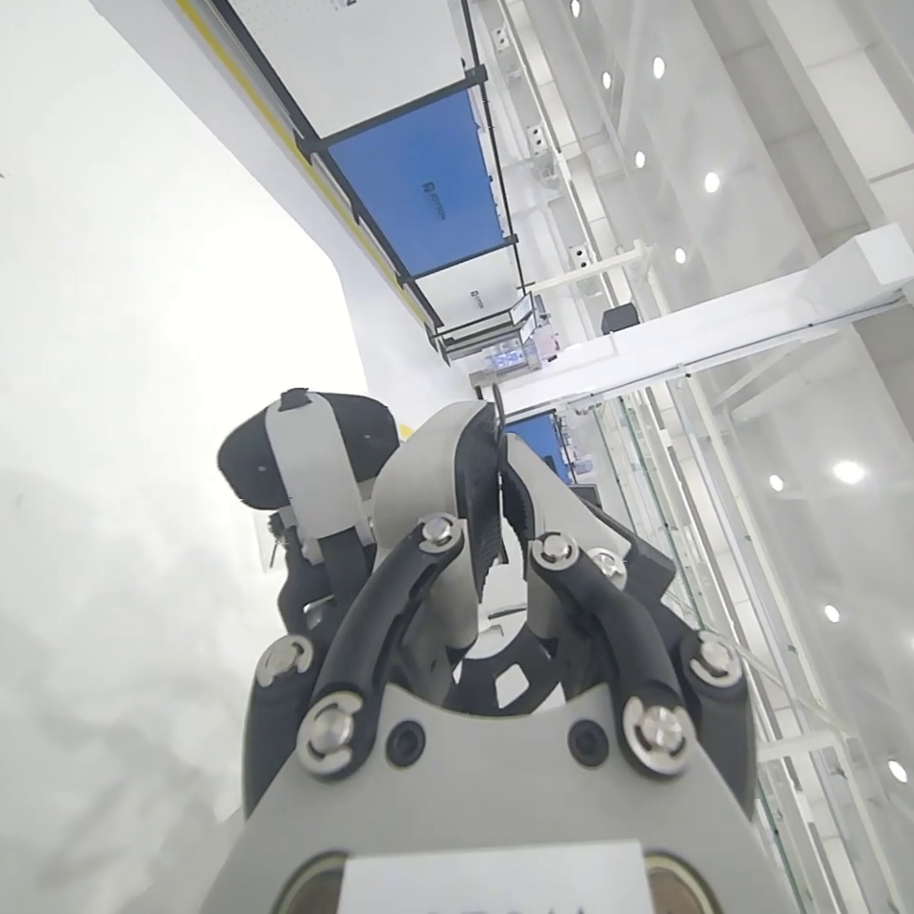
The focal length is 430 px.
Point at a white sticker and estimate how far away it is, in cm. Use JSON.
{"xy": [578, 877], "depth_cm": 4.6}
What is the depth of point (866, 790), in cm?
362.7
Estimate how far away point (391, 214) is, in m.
2.92
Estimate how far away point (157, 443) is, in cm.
27.8
